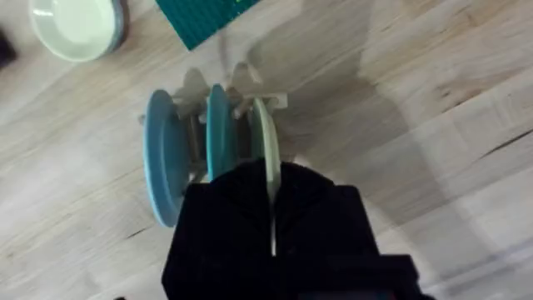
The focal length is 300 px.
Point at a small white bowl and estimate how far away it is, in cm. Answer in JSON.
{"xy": [79, 24], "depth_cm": 28.5}
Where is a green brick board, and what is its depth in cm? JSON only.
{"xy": [211, 17], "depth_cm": 28.0}
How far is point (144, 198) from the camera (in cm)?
34.5
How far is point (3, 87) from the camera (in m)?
0.32
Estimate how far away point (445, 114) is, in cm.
28.9
